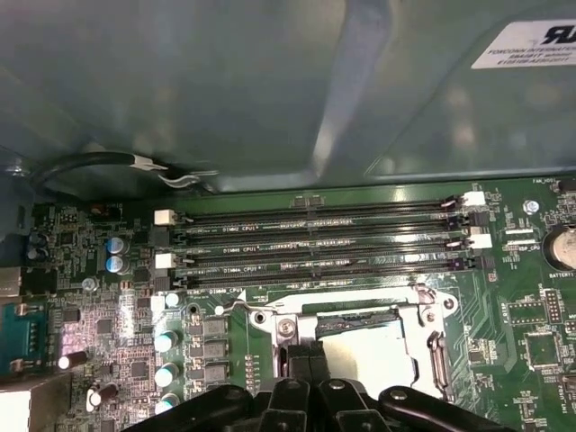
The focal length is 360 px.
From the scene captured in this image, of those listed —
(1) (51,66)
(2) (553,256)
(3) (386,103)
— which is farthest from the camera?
(2) (553,256)

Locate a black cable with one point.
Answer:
(136, 164)

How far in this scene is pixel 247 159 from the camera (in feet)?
0.494

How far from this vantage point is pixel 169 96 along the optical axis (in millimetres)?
98

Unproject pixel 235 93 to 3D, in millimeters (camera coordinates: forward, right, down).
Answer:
(98, -14, -35)

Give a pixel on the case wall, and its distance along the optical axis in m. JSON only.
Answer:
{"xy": [271, 81], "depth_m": 0.094}

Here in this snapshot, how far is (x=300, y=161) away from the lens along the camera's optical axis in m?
0.156

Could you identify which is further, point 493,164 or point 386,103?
point 493,164

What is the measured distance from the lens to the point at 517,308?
179 millimetres

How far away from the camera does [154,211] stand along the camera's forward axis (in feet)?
0.595

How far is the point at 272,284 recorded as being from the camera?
0.177 m

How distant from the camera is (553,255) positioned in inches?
7.06

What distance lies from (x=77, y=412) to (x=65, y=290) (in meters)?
0.057

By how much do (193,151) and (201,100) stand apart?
0.129 feet

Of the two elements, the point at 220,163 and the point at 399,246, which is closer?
the point at 220,163

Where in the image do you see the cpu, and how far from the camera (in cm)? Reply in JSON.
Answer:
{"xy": [373, 352], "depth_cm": 16.5}

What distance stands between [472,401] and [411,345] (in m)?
0.042

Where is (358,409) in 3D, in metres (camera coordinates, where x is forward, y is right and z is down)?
(0.090, 0.018, 0.048)

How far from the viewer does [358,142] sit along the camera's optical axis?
0.135m

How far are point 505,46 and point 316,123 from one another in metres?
0.056
